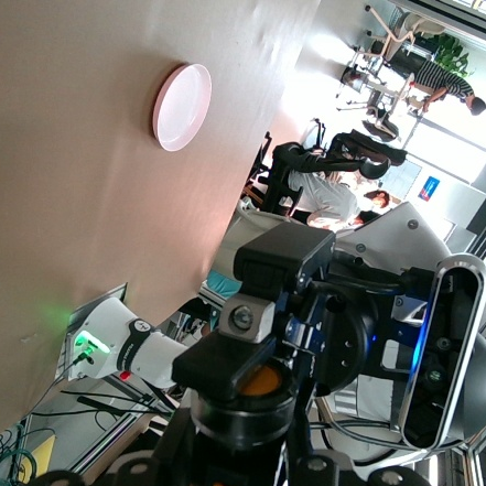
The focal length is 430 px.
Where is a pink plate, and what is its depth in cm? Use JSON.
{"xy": [186, 93], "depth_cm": 90.7}
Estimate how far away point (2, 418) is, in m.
0.905
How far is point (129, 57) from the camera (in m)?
0.713
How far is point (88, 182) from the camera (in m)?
0.778
